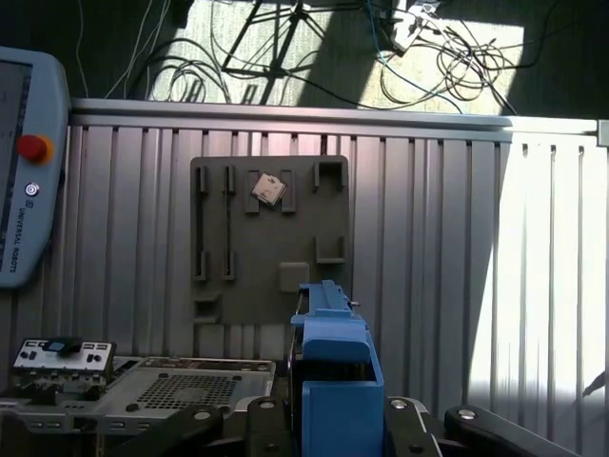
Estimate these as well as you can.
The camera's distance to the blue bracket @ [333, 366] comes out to 115 millimeters.
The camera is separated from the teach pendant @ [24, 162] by 457 millimeters.
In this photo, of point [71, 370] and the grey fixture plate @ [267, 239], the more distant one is the grey fixture plate @ [267, 239].
